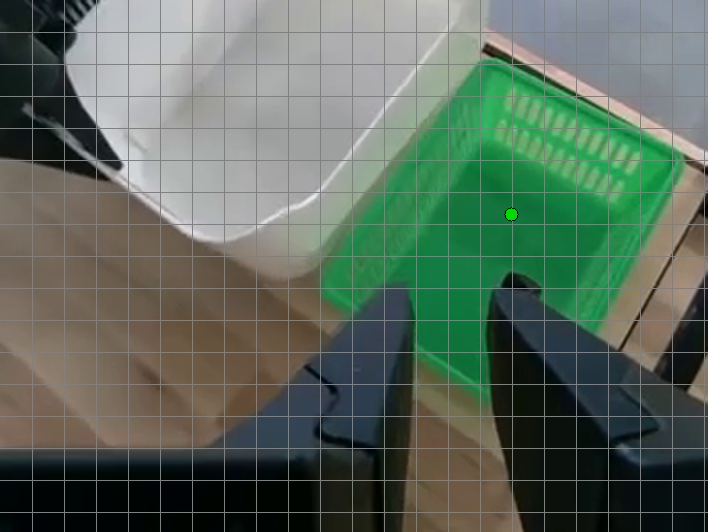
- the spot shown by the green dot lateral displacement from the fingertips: Right 2.4 inches
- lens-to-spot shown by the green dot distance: 15.5 inches
